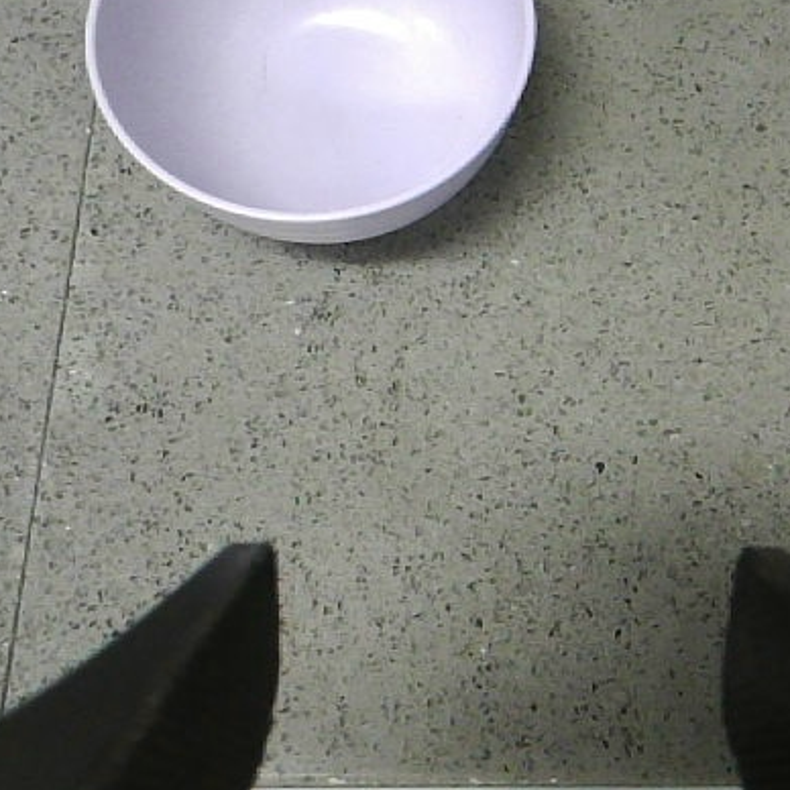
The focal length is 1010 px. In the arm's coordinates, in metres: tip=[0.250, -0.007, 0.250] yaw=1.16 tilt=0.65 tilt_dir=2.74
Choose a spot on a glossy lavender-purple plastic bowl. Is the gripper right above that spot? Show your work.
Glossy lavender-purple plastic bowl: pixel (312, 64)
Where the gripper would land: (495, 643)
Gap right in the image ≈ -0.067 m
Gap up in the image ≈ 0.193 m
Image right, in the arm's axes = (cos(yaw), sin(yaw)) = (cos(1.16), sin(1.16)) = (0.399, 0.917)
Image up, in the arm's axes = (-sin(yaw), cos(yaw)) = (-0.917, 0.399)
Move = gap right · image right + gap up · image up = -0.067 · (0.399, 0.917) + 0.193 · (-0.917, 0.399) = (-0.204, 0.016) m
New position = tip + move = (0.250, -0.007) + (-0.204, 0.016) = (0.046, 0.009) m
Distance to move = √((-0.204)² + 0.016²) = 0.205 m
Lined up (within 0.02 m)? 0.205 ≥ 0.02, so no
